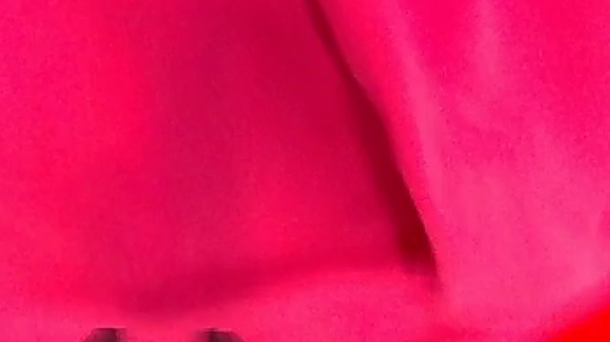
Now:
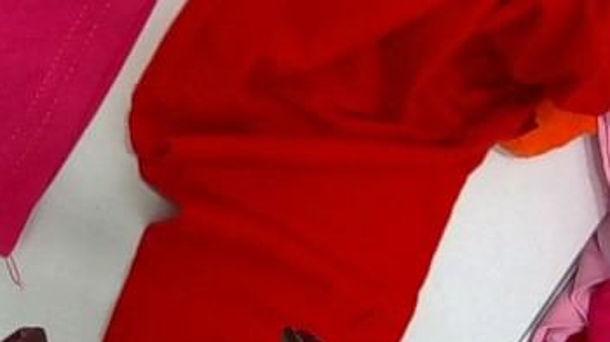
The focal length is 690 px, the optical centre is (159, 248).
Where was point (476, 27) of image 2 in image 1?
out of view
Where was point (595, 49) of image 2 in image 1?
out of view
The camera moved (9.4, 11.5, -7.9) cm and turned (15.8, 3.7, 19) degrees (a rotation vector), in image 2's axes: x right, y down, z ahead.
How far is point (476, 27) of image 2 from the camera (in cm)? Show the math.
Same point in image 1: out of view, so can't triangulate
Depth ≈ 27.2 cm
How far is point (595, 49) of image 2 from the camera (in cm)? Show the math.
Same point in image 1: out of view, so can't triangulate
Depth ≈ 26.5 cm
